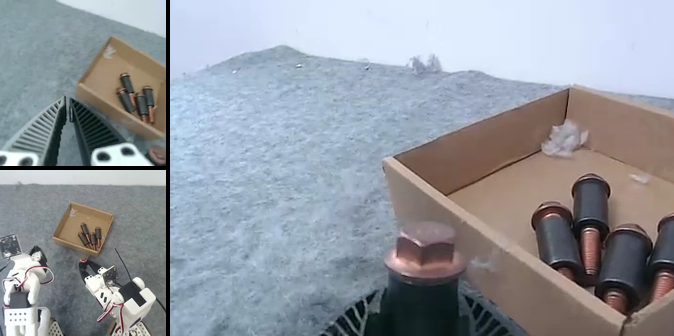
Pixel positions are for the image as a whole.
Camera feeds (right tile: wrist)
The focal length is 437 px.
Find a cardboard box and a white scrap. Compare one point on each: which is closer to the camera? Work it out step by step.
Cardboard box: at (514, 280), depth ~ 17.3 cm
White scrap: at (563, 136), depth ~ 30.4 cm
Comparison: 17.3 < 30.4
Closer to the camera: cardboard box
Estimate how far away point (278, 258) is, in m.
0.24
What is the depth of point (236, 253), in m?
0.25
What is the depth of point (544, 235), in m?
0.22
